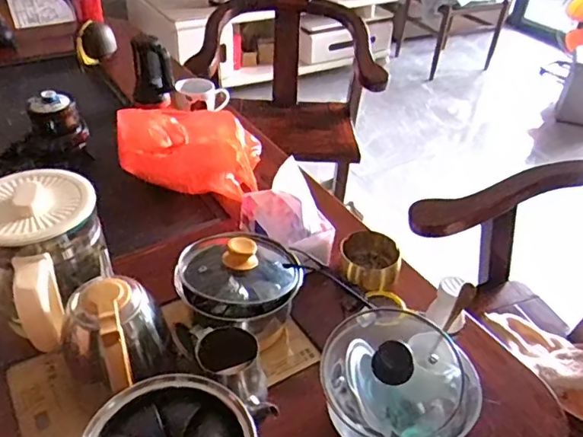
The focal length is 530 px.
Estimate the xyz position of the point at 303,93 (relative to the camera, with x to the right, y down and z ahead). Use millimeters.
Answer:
(56, -593, 2498)

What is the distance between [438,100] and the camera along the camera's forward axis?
8.363ft

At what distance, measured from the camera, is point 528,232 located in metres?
1.285

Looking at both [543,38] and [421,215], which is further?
[543,38]

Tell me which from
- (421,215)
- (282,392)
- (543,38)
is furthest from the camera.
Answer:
(543,38)

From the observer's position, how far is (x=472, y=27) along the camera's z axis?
7.698ft

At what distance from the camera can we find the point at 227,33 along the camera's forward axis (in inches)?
89.61

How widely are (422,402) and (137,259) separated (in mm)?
527

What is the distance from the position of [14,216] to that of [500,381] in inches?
25.03

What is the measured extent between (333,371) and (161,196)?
0.497 metres

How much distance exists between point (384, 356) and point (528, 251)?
2.946 feet

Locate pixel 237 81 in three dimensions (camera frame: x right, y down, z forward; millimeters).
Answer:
(-244, -617, 2368)

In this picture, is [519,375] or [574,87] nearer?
[519,375]

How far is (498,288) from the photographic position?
1.178 metres

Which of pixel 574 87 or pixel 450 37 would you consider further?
pixel 450 37

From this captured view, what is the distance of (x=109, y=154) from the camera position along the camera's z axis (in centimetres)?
96.5

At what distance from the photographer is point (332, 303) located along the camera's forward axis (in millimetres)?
776

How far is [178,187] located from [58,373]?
39.3 cm

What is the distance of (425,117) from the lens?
218.0cm

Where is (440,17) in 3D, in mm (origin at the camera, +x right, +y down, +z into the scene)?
(627, -848, 2223)

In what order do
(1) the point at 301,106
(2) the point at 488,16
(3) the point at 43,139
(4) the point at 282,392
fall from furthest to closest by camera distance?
(2) the point at 488,16 → (1) the point at 301,106 → (3) the point at 43,139 → (4) the point at 282,392

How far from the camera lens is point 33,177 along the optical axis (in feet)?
2.185

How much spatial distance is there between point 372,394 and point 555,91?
8.022 feet
